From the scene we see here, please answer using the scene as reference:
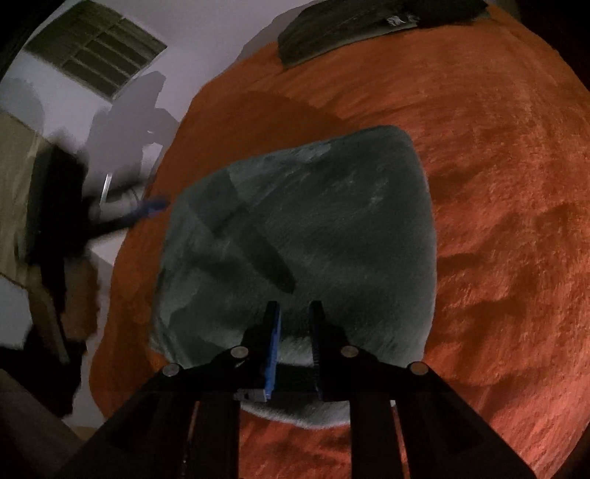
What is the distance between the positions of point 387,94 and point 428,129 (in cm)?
10.0

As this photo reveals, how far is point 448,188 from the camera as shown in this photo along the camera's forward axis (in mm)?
172

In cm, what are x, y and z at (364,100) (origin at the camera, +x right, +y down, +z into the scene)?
(10.4, -22.0, 27.3)

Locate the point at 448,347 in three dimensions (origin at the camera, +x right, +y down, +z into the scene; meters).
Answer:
(0.119, 0.076, 0.133)

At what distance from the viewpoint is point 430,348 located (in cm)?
14.2

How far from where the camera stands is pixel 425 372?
0.064m

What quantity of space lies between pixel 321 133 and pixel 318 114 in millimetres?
58

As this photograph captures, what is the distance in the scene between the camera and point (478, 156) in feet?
0.514

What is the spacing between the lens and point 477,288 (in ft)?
0.438

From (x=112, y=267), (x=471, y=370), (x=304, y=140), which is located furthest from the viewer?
(x=112, y=267)

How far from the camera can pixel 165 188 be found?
683mm

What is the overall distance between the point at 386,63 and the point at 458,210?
0.312 metres

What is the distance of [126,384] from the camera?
43.7 centimetres

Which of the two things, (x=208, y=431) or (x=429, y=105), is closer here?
(x=208, y=431)

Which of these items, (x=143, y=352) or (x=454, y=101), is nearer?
(x=454, y=101)

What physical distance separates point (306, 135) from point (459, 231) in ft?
0.842

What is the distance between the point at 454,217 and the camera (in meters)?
0.162
